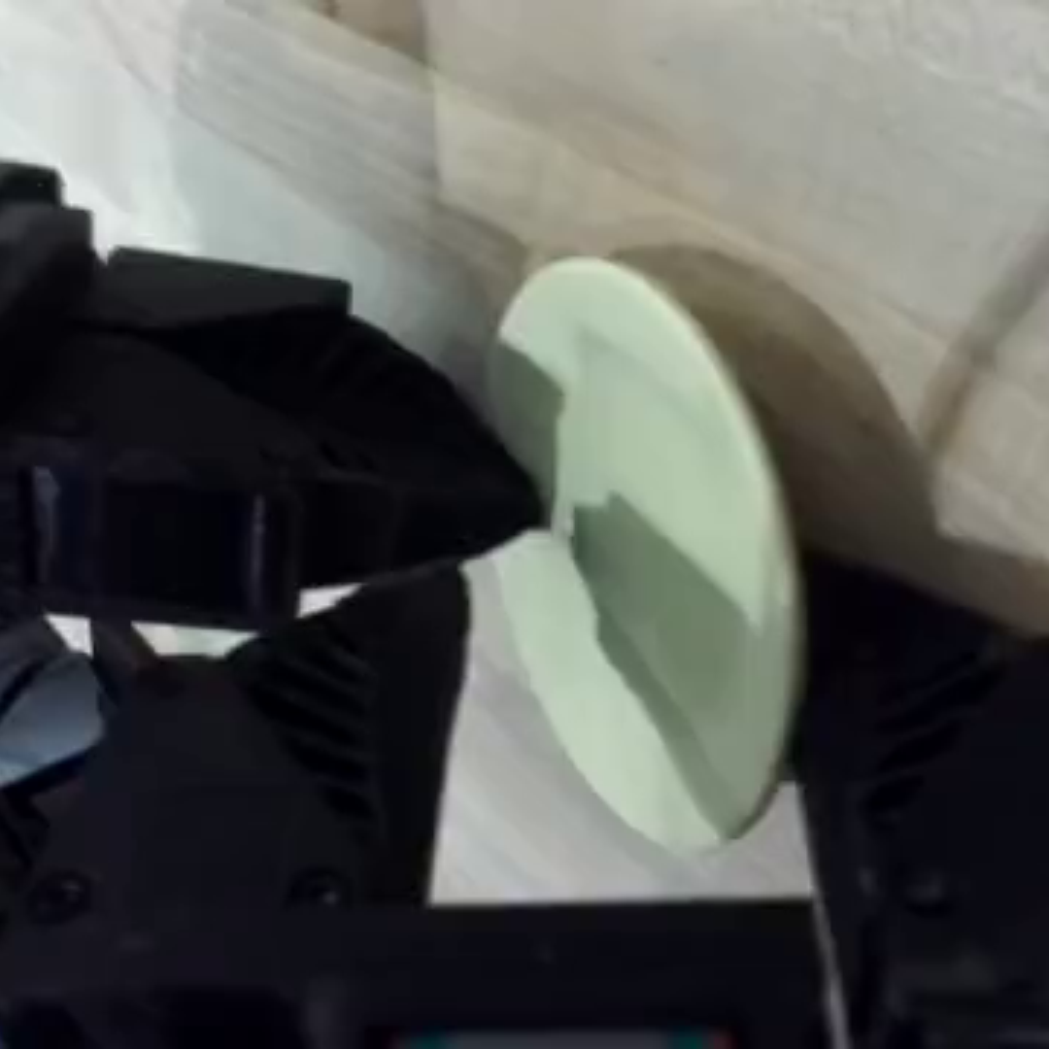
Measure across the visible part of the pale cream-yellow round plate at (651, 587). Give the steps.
Real span ≈ 10.8 cm
Edge pixels: (573, 262), (712, 843)
Apparent span = √((712 − 573)² + (843 − 262)²) = 597 px
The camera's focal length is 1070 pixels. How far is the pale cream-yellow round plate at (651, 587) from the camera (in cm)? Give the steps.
Distance = focal length × real span ÷ apparent span = 1070 × 10.8 ÷ 597 = 19.4 cm
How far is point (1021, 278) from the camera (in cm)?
15.8
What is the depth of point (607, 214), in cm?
21.0
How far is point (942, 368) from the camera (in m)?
0.171
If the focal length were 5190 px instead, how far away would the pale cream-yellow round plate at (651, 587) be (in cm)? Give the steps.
Distance = focal length × real span ÷ apparent span = 5190 × 10.8 ÷ 597 = 93.9 cm
